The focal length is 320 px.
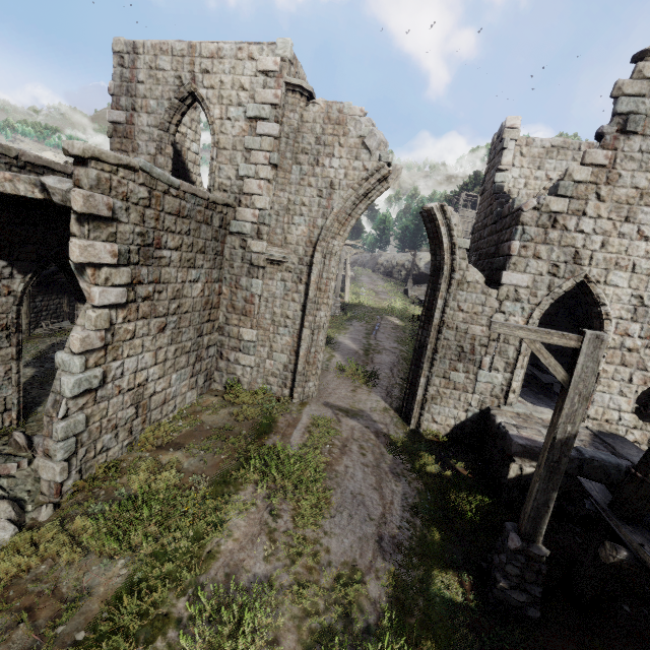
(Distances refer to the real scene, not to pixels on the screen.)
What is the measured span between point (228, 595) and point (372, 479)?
157 inches

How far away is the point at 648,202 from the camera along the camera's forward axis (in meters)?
8.31

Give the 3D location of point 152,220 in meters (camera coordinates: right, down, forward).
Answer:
(-3.85, -2.33, 7.27)

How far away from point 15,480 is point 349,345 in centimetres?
1279

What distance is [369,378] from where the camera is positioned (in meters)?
12.7

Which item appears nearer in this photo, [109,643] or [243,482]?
[109,643]

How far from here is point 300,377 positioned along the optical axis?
10.8 m

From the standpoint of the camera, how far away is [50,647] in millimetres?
4207

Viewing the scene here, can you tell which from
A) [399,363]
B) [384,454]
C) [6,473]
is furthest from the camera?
[399,363]

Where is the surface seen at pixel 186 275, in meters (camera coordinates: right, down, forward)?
(-3.73, -1.33, 8.75)

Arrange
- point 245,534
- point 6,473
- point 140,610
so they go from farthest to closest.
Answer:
point 6,473 → point 245,534 → point 140,610

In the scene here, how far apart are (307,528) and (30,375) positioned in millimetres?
11255

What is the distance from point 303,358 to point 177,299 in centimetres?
419

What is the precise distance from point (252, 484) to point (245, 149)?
9284 mm

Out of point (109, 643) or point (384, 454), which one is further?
point (384, 454)

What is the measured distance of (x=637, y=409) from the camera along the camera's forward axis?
499 cm

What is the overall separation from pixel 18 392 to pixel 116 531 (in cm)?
520

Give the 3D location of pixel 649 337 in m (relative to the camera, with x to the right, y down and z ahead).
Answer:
(8.71, 0.34, 8.73)

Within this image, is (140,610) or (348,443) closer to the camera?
(140,610)

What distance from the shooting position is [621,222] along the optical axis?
8.49 metres

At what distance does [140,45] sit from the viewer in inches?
400

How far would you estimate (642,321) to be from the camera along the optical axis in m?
8.71

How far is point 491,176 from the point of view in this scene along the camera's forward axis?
13.1m
